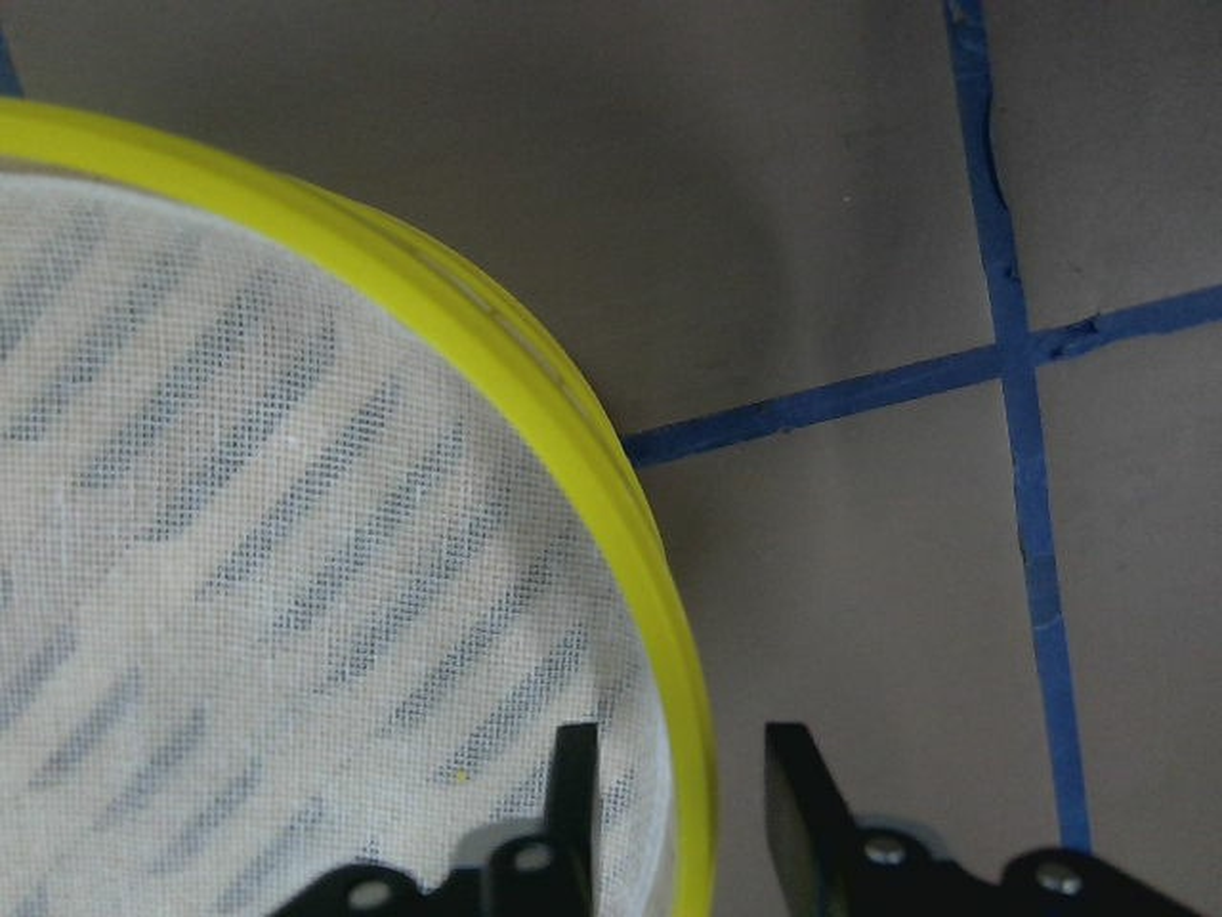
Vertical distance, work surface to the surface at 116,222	9 cm
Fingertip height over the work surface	10 cm
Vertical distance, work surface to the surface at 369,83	0 cm
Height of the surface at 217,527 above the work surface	9 cm
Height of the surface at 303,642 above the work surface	9 cm
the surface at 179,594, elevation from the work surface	9 cm
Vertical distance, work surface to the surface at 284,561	9 cm
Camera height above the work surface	24 cm
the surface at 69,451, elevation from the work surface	9 cm
